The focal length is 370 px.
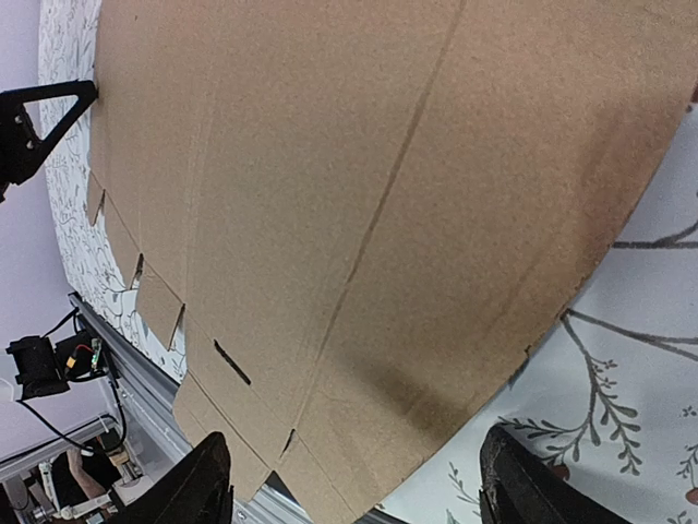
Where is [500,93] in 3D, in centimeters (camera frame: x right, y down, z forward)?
(3.1, -3.5, 6.8)

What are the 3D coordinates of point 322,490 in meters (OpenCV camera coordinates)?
(-0.013, 0.108, 0.151)

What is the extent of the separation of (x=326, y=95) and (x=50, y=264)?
0.740 metres

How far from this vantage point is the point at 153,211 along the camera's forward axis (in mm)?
186

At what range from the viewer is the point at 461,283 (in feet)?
0.281

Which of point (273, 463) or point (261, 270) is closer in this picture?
point (261, 270)

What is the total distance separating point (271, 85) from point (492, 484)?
13.3cm

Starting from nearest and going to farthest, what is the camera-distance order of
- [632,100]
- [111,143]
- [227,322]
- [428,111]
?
[632,100] → [428,111] → [227,322] → [111,143]

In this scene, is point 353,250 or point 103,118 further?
point 103,118

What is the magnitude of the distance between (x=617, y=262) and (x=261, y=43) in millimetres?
118

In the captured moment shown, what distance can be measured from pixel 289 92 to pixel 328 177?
30 millimetres

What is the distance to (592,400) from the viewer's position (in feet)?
0.236

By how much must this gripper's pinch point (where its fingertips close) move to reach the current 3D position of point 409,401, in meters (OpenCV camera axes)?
(0.016, -0.011, 0.011)

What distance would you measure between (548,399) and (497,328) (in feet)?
0.078

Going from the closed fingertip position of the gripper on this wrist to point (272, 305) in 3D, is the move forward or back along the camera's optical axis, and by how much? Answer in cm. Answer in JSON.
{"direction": "forward", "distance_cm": 4.2}

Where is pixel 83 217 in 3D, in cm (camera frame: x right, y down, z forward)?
(-28.9, -4.6, 32.9)

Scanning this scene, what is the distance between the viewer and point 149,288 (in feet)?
0.692

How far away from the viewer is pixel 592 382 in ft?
0.234

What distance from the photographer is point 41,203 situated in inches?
20.49

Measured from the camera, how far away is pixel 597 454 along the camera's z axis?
73mm

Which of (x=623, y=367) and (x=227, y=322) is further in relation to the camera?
(x=227, y=322)

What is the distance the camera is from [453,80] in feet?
0.241

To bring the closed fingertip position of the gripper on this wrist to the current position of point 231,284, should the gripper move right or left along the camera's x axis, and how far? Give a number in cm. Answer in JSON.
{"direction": "left", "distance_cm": 5.1}

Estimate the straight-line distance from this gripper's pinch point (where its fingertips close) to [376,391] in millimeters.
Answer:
23

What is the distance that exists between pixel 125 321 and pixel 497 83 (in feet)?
1.139

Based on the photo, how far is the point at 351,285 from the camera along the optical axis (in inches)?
4.24

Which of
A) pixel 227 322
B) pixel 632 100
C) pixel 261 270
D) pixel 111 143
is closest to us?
pixel 632 100
